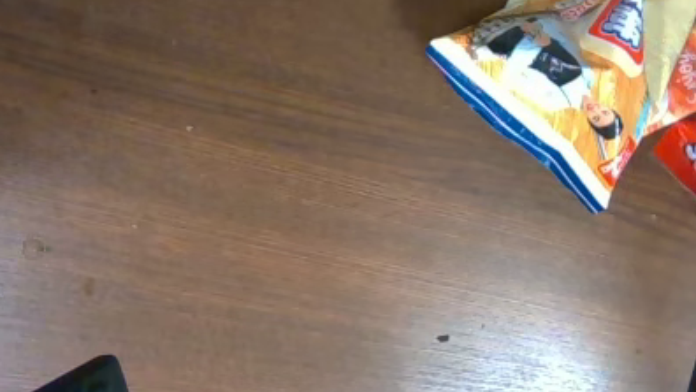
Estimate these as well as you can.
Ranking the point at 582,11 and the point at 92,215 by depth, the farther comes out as the point at 92,215.
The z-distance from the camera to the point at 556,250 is 37 cm.
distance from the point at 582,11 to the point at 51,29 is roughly 28 cm
